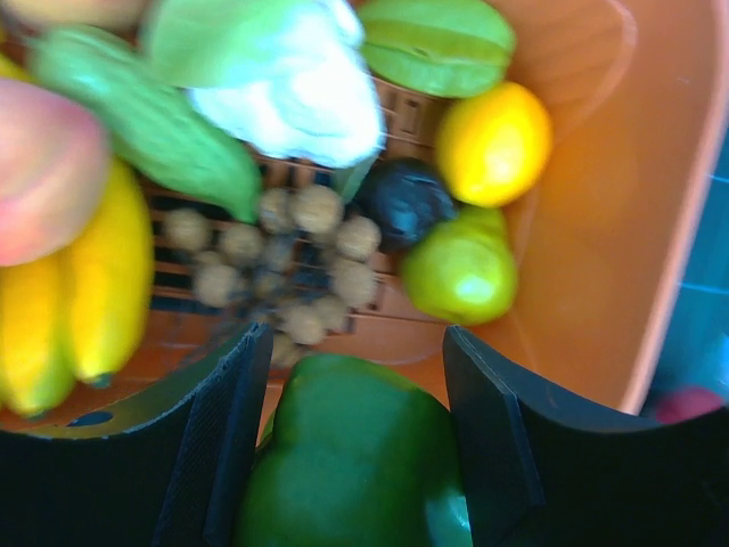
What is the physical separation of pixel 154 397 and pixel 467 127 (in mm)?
235

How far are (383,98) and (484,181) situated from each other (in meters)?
0.092

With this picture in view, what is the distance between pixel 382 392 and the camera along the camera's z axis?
116mm

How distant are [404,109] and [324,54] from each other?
0.444ft

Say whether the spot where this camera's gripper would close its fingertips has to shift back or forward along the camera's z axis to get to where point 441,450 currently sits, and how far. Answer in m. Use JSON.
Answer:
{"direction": "back", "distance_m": 0.035}

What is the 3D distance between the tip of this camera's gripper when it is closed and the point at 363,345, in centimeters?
18.6

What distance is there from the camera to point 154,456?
2.48 inches

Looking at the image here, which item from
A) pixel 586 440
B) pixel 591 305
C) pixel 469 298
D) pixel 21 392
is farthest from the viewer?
pixel 469 298

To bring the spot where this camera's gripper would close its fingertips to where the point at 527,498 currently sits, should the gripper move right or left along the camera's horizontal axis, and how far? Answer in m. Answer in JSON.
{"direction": "right", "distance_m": 0.029}

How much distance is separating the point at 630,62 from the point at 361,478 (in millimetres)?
229

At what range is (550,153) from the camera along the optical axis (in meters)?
0.279

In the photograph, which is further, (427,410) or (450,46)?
(450,46)

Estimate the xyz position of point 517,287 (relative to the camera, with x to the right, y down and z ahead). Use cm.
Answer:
(10.1, 0.8, 29.7)

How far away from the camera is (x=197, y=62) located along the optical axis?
0.564 feet

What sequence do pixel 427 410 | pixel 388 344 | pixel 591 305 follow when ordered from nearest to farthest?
pixel 427 410, pixel 591 305, pixel 388 344

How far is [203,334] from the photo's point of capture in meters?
0.289

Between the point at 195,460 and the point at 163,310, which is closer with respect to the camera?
the point at 195,460

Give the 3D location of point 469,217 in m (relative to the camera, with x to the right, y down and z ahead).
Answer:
(0.066, -0.037, 0.283)

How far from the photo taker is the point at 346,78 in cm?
19.6

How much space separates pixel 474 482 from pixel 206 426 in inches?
2.45

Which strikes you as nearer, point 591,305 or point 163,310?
point 591,305

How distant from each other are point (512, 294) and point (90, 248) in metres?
0.238

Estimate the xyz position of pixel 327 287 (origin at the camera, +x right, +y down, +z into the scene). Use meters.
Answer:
(-0.023, 0.007, 0.265)

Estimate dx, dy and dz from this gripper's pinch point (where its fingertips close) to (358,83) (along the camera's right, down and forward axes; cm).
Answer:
(0.0, -10.7, 5.6)

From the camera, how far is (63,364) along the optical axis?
19.4cm

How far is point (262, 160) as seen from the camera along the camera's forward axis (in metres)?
0.267

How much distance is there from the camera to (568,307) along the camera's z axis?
25.5 cm
